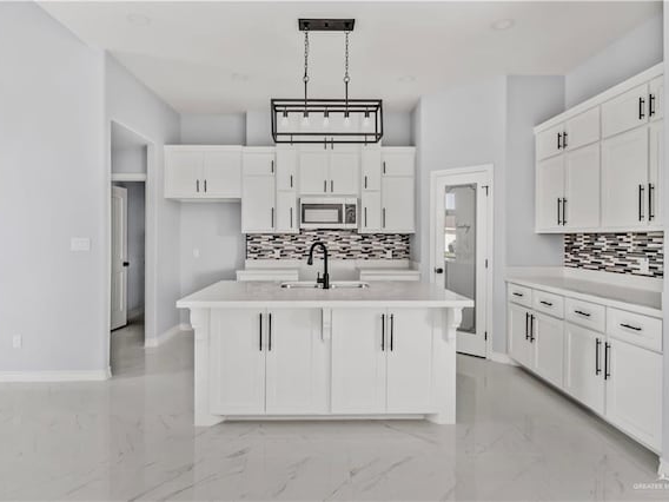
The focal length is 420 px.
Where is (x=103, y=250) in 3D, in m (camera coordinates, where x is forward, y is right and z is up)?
(3.77, -2.10, 0.01)

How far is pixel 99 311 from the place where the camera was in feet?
12.4

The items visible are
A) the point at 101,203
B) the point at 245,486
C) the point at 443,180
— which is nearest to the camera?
the point at 245,486

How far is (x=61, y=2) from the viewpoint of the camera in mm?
2985

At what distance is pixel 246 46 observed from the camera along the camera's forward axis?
3692 millimetres

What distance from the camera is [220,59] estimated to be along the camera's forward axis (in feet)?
13.0

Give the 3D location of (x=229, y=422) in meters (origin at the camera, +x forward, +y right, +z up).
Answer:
(2.88, -0.73, -1.18)

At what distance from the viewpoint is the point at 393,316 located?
2.84 m

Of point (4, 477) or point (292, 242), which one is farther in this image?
point (292, 242)

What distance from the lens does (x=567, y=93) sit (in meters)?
4.36

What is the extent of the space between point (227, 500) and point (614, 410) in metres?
2.39

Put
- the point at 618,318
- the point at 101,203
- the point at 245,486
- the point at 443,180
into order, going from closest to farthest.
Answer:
the point at 245,486
the point at 618,318
the point at 101,203
the point at 443,180

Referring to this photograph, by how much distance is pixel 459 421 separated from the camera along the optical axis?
2.93 m

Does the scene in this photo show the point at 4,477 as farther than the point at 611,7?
No

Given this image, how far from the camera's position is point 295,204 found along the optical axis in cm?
538

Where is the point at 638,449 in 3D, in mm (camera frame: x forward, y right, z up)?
(2580, 1828, -1193)

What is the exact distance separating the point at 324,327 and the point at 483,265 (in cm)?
249

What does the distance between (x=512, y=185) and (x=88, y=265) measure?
4.19m

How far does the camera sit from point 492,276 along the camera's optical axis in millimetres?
4486

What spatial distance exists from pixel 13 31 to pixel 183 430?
3.83 metres

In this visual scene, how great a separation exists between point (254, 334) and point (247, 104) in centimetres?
354

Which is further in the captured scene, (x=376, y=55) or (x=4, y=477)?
(x=376, y=55)

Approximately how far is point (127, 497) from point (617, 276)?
3844 mm
